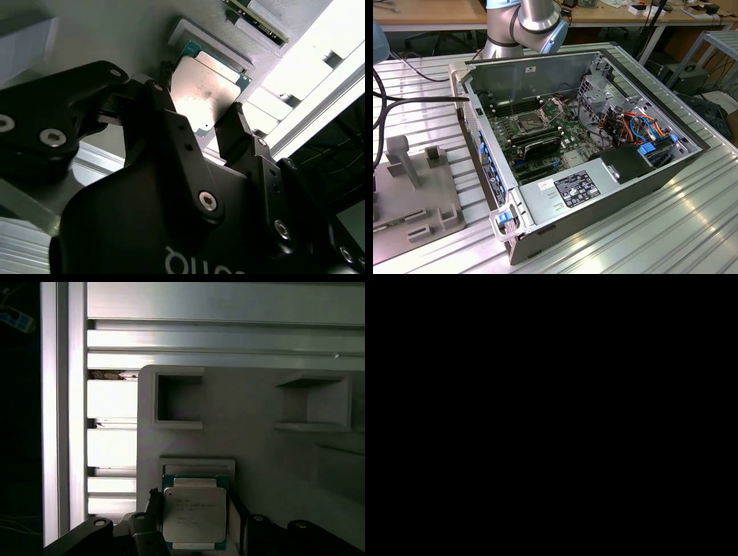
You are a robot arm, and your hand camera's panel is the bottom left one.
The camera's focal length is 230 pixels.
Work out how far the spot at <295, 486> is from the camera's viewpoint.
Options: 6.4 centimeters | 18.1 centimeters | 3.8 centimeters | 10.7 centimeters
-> 18.1 centimeters
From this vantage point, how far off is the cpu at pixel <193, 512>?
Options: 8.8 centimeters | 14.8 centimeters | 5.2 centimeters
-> 14.8 centimeters
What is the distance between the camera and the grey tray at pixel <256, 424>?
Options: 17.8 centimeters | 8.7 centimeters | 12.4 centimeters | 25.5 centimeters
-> 17.8 centimeters
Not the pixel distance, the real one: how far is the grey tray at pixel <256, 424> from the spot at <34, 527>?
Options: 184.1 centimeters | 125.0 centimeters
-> 125.0 centimeters
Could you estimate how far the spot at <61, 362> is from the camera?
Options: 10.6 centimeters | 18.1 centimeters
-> 18.1 centimeters
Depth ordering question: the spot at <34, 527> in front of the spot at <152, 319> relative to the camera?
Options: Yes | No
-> No
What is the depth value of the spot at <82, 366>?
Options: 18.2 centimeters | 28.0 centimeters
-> 18.2 centimeters
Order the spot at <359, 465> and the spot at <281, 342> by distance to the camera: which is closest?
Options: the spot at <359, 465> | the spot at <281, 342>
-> the spot at <359, 465>
